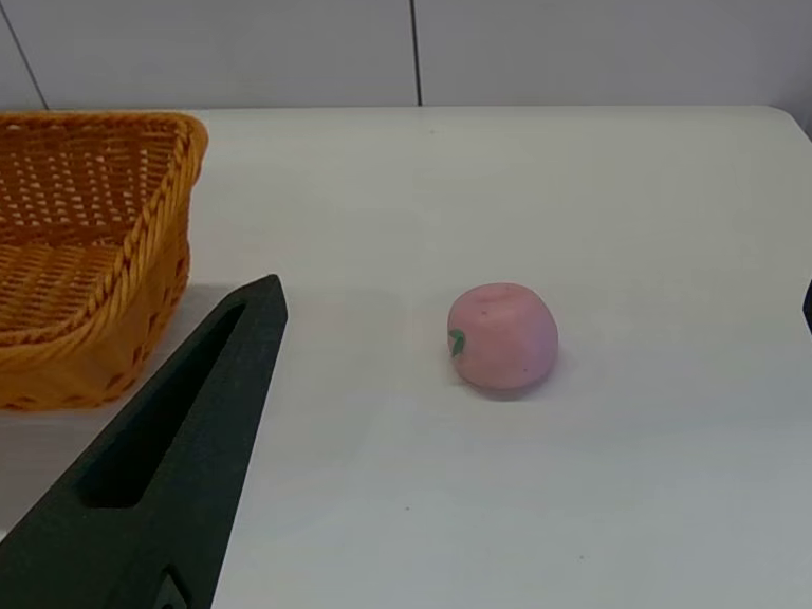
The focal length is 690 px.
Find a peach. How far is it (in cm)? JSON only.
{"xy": [503, 335], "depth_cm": 37.0}
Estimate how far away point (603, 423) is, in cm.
38.2
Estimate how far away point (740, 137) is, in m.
0.67
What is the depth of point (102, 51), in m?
0.68
